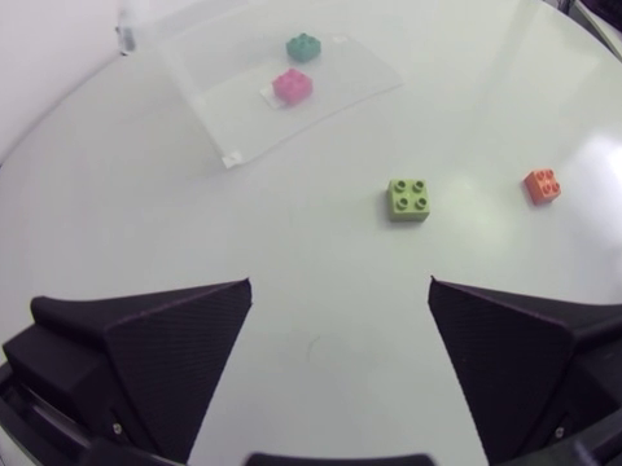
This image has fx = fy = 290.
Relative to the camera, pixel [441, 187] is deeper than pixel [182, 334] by 18.7 centimeters.
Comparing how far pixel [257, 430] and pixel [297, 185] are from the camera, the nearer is pixel [257, 430].
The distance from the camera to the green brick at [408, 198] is 23.2 centimeters.
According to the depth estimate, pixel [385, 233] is 24.3 centimeters from the camera.
